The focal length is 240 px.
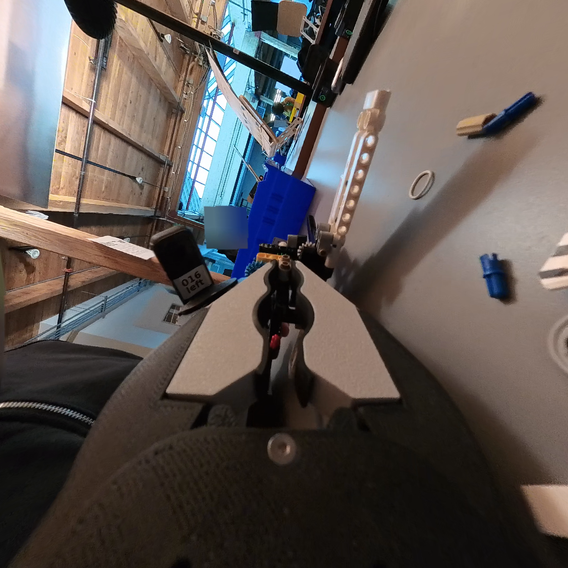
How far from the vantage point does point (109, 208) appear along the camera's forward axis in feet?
12.91

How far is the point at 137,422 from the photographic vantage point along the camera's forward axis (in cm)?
5.8

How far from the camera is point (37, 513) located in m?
0.16

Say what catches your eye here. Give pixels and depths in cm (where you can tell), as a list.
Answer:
- blue pin [492, 276]: 8.1 cm
- grey table [462, 338]: 8.9 cm
- tan-and-blue pin [496, 118]: 9.7 cm
- red pin [275, 339]: 16.8 cm
- white ring [421, 185]

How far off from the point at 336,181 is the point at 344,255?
159 millimetres

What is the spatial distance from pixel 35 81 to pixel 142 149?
3.33 metres

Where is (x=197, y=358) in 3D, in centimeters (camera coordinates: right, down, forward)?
(-2.7, 2.3, 7.4)

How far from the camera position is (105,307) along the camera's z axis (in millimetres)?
4287

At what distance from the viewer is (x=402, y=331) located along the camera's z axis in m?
0.12

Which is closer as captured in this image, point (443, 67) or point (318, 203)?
point (443, 67)

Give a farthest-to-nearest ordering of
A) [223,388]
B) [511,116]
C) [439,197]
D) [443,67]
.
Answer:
[443,67], [439,197], [511,116], [223,388]

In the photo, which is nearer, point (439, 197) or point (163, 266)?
point (439, 197)

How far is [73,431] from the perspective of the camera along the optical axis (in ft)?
0.69

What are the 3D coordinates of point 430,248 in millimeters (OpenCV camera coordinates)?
(73, -18, 119)

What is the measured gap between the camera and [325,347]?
3.07 inches

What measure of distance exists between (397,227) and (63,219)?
14.688 feet

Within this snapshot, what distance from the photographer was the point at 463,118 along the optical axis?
124 millimetres

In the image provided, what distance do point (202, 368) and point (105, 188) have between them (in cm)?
534.3
